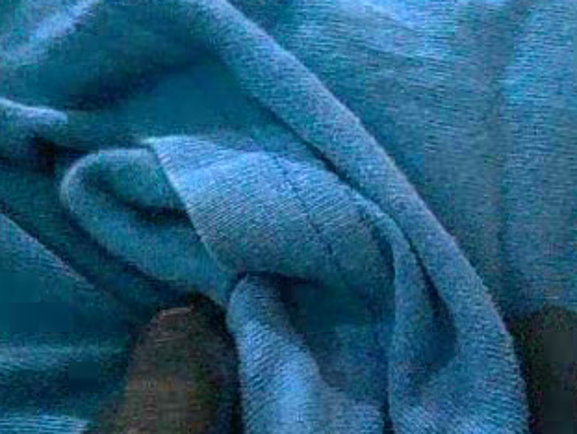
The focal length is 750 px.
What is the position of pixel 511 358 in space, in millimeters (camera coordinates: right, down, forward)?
(25, 16, 82)

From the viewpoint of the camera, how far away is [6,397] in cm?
8.7

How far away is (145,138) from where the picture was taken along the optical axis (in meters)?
0.10

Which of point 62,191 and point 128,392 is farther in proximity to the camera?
point 62,191

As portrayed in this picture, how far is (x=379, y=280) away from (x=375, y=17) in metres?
0.04

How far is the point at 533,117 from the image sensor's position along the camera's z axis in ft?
0.34

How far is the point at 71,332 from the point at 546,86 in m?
0.07

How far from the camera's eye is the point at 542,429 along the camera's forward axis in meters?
0.07

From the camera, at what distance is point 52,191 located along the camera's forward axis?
10.0 cm

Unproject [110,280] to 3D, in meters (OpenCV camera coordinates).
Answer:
(-0.023, 0.008, 0.096)

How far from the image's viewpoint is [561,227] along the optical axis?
9.7cm

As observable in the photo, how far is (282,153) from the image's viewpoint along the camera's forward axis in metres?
0.10

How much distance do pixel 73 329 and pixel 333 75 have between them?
0.05 metres

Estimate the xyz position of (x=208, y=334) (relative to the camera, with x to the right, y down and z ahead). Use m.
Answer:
(-0.009, 0.013, 0.085)

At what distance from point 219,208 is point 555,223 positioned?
0.04m

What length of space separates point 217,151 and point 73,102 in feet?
0.08

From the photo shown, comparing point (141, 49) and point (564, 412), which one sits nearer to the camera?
point (564, 412)

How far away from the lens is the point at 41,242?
0.10 metres

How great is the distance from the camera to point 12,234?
0.309ft

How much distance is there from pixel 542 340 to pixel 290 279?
30mm
